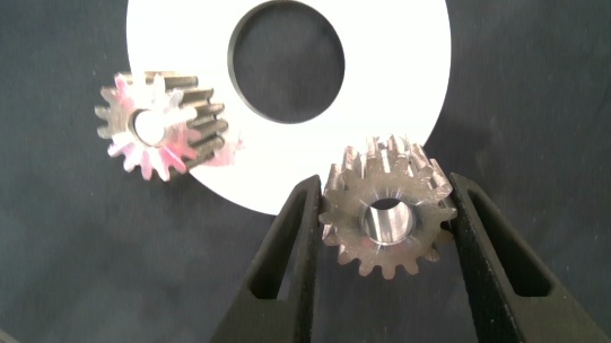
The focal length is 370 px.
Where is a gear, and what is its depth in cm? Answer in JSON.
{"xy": [165, 129], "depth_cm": 13.8}
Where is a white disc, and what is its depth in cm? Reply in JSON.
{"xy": [393, 32], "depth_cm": 14.7}
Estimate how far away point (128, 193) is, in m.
0.189
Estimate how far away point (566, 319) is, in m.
0.070
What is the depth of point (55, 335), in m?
0.226
